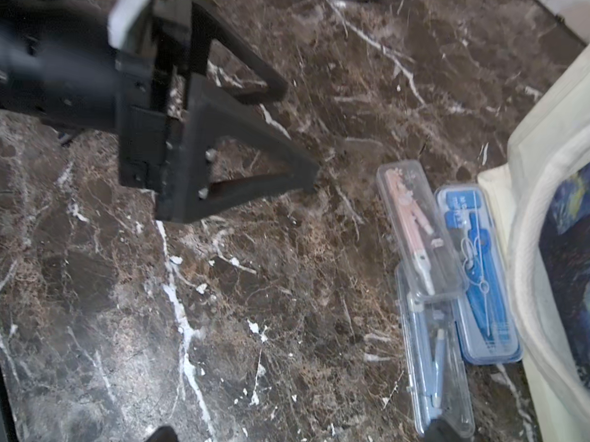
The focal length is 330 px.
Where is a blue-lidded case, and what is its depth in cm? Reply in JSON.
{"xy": [482, 308], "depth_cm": 29.4}
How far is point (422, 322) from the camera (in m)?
0.294
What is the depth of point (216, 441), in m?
0.281
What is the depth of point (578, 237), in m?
0.221
